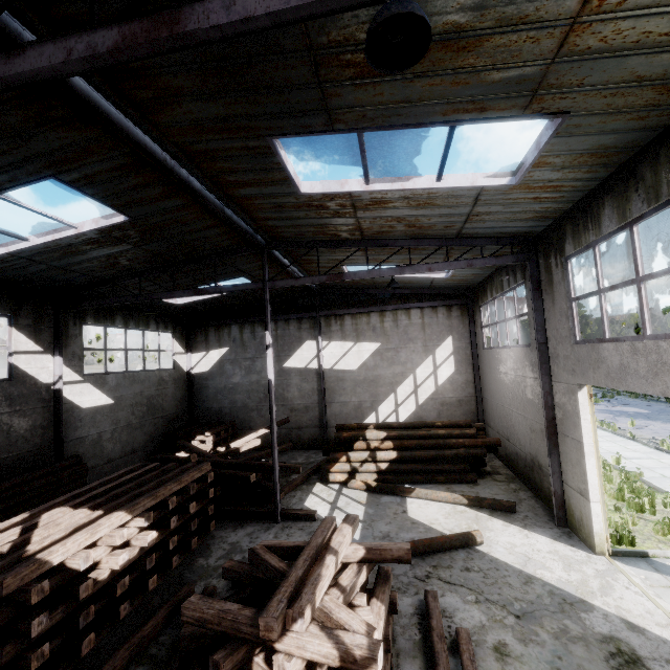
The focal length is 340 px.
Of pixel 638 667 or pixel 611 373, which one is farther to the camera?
pixel 611 373

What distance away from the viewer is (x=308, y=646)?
3.83 m

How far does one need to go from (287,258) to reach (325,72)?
8601mm

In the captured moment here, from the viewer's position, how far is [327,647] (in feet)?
12.3

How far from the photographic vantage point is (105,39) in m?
2.51

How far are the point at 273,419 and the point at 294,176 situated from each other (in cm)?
687

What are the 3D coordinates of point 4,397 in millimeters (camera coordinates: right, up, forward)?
(-10144, -1913, 10289)

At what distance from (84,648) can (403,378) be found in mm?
14530

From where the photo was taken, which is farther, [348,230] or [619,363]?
[348,230]

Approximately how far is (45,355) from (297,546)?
37.4 ft

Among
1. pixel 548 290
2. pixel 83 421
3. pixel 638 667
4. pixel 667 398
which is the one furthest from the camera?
pixel 667 398

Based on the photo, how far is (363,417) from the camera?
17.7m

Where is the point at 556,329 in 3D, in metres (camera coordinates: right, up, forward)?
(5.71, 0.15, 8.63)

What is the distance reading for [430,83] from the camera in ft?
14.0

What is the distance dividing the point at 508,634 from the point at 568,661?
0.85m

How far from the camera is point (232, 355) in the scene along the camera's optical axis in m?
19.2

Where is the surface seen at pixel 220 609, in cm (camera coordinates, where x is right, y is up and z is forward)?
(-149, -357, 435)

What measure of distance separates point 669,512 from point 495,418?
584cm

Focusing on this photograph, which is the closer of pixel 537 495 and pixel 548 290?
pixel 548 290

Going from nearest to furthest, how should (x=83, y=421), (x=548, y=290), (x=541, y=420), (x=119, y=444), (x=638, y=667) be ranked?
(x=638, y=667) < (x=548, y=290) < (x=541, y=420) < (x=83, y=421) < (x=119, y=444)

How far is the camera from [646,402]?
25797mm

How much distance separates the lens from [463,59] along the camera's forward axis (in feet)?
12.8

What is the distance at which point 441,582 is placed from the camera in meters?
7.06
